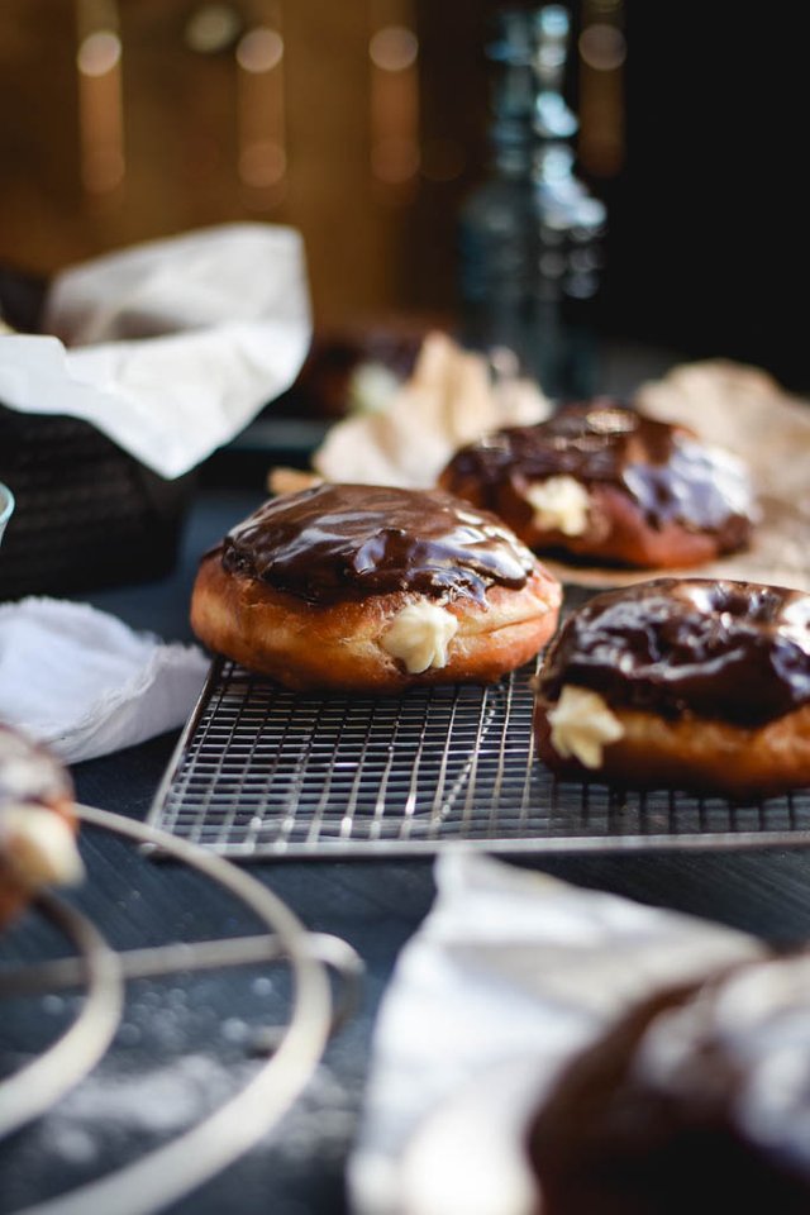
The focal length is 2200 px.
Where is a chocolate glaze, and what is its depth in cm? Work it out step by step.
Pixel: (376, 546)
Edges: (224, 541), (530, 553)
Span in pixels = sqrt((530 - 224)**2 + (553 - 541)**2) = 306 px
Real span ~ 8.5 cm
Depth = focal length * real span / span in pixels = 2200 * 8.5 / 306 = 61.1 cm
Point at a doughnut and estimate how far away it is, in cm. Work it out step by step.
Pixel: (373, 591)
Edges: (194, 586), (561, 596)
Span in pixels = sqrt((561 - 194)**2 + (596 - 586)**2) = 367 px
Real span ~ 10.1 cm
Depth = focal length * real span / span in pixels = 2200 * 10.1 / 367 = 60.5 cm
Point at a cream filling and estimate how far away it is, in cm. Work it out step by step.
Pixel: (582, 725)
Edges: (566, 684), (599, 767)
Span in pixels = sqrt((599 - 566)**2 + (767 - 684)**2) = 89 px
Real span ~ 2.2 cm
Depth = focal length * real span / span in pixels = 2200 * 2.2 / 89 = 54.4 cm
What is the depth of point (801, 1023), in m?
0.408
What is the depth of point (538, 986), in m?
0.450
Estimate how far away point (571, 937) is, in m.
0.460
